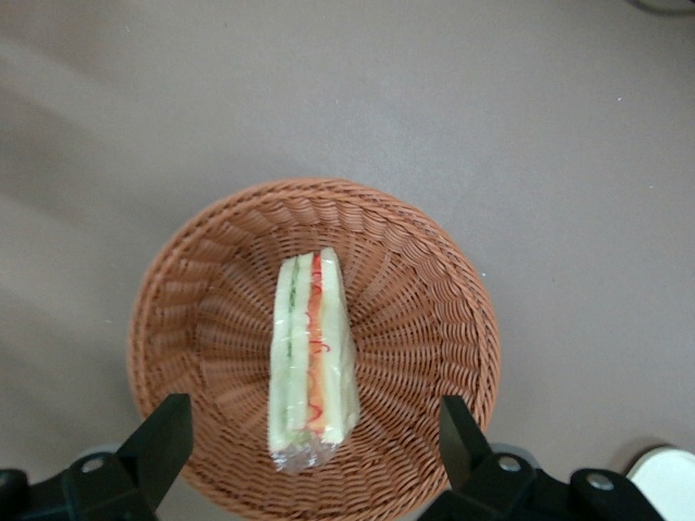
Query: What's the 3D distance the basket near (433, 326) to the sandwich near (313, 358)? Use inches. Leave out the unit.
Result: 5.1
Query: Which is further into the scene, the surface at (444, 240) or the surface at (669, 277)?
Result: surface at (669, 277)
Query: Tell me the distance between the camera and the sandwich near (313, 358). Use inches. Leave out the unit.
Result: 11.1
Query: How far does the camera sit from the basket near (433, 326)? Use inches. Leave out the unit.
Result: 14.5
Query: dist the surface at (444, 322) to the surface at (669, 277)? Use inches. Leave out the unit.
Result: 8.0
